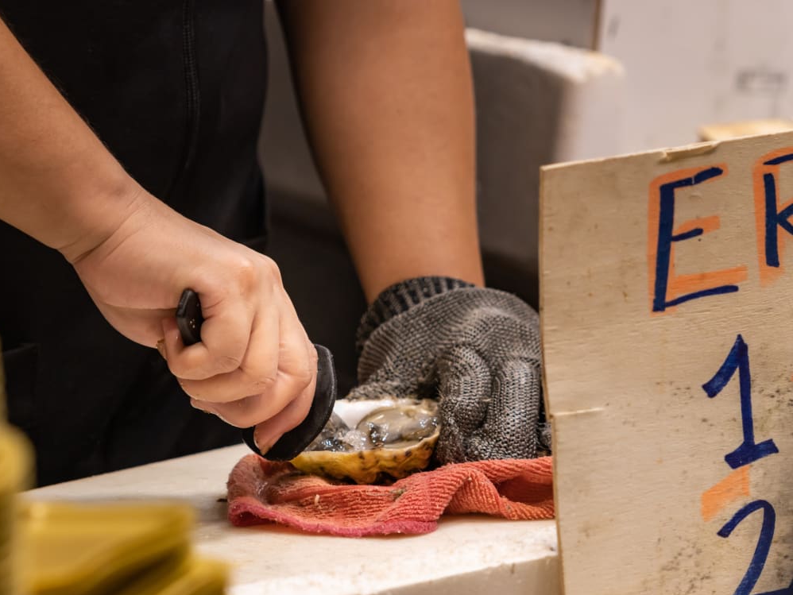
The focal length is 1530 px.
(1) Tell me the distance from the viewpoint to the pink cloth towel at (389,500). (in cm) Return JSON.
Solution: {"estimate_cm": 95.0}
(2) how far away is the oyster at (373,441) from the metal mesh glove at (458,364)
(in cm) Return JSON.
Solution: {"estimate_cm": 8.9}
(3) What's the depth of the oyster at (373,441) in this frame in cm? Return JSON.
Solution: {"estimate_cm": 103.2}
(4) the camera and the metal mesh glove at (458,364) more than 50 cm apart? Return JSON.
Solution: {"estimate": true}
(5) Under 40 cm from the camera, the point at (667,361)? Return JSON.
Solution: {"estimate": false}
(6) Tell me the distance from the viewpoint to the point at (413,177). (in cm) Return JSON.
Solution: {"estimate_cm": 131.0}
(7) i need the depth for the point at (231,306)
(in cm) Return JSON.
Solution: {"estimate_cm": 91.0}
(8) What's the camera depth reading for the point at (655,376) in cm? Return JSON.
Solution: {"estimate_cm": 84.2}
